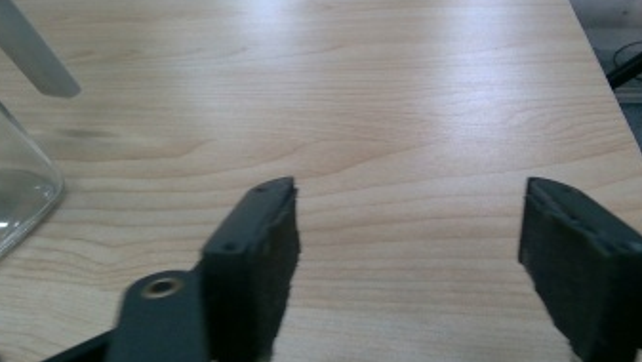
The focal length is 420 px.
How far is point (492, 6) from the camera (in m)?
0.296
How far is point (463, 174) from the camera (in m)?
0.178
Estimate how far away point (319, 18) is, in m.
0.303
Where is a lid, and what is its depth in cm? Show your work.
Pixel: (16, 37)
Edges: (1, 48), (29, 25)
Apparent size = √((29 − 1)² + (48 − 25)²) = 36 px
Actual size ≈ 1.6 cm
Depth = focal length × actual size / apparent size = 420 × 1.6 / 36 = 18.7 cm
